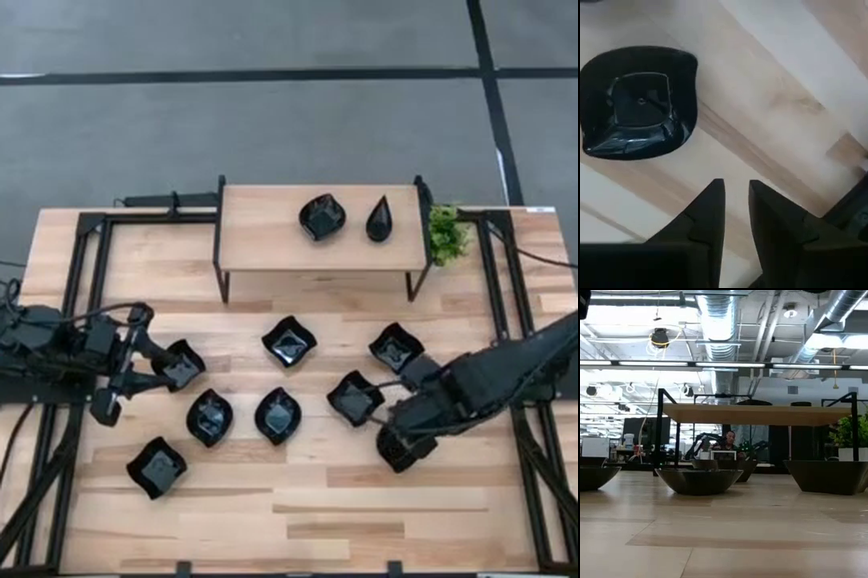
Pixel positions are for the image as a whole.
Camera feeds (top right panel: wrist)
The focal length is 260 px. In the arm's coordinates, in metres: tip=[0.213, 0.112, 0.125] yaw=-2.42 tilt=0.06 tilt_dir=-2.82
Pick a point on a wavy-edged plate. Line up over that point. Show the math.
Wavy-edged plate: at (637, 102)
Where the gripper would land: (717, 110)
Error right in the image ≈ -0.063 m
Error up in the image ≈ 0.014 m
Image right, in the arm's axes = (cos(yaw), sin(yaw)) = (cos(-2.42), sin(-2.42)) = (-0.751, -0.661)
Image up, in the arm's axes = (-sin(yaw), cos(yaw)) = (0.661, -0.751)
Move = error right × image right + error up × image up = -0.063 × (-0.751, -0.661) + 0.014 × (0.661, -0.751) = (0.057, 0.031) m
Target = tip + move = (0.213, 0.112) + (0.057, 0.031) = (0.270, 0.143) m
Length of the move = √(0.057² + 0.031²) = 0.065 m
Lined up to begin with (within 0.02 m)? 0.065 ≥ 0.02, so no
